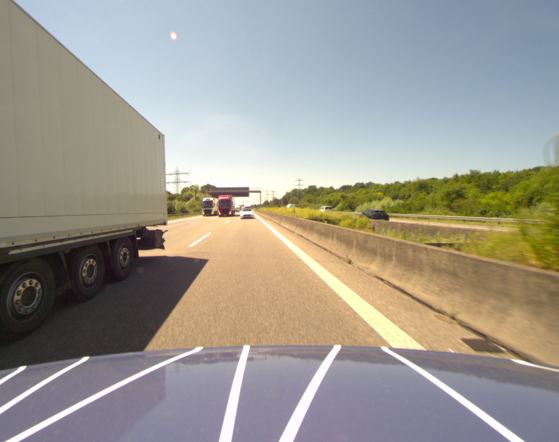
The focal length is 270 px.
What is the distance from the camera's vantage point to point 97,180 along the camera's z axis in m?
4.48

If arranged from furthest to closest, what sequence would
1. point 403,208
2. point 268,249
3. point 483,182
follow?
1. point 483,182
2. point 403,208
3. point 268,249

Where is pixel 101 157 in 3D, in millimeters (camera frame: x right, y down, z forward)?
(-3345, -1178, 4596)

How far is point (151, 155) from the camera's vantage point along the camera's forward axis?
7.24 m

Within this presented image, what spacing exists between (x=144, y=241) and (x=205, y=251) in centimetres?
311

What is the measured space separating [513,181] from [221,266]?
80.8 meters

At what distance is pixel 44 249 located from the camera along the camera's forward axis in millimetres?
3223

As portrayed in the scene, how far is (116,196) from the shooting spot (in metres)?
5.17

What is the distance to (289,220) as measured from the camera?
60.0ft

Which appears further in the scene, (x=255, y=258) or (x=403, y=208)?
(x=403, y=208)

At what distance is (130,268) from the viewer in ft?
19.4

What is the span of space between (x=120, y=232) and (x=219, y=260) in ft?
11.3

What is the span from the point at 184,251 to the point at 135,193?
4437mm

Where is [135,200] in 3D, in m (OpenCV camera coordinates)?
(-3.50, -0.49, 6.06)

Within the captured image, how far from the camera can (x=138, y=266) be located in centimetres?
748

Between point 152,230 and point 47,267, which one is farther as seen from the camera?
point 152,230

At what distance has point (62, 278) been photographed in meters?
3.67

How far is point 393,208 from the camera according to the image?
2001 inches

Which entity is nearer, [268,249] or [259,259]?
[259,259]

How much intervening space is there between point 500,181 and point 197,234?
7820 centimetres

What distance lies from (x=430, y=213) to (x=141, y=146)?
44.8 metres

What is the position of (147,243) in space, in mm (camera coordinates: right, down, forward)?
(-3934, 661, 7501)

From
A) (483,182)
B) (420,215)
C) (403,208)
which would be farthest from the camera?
(483,182)
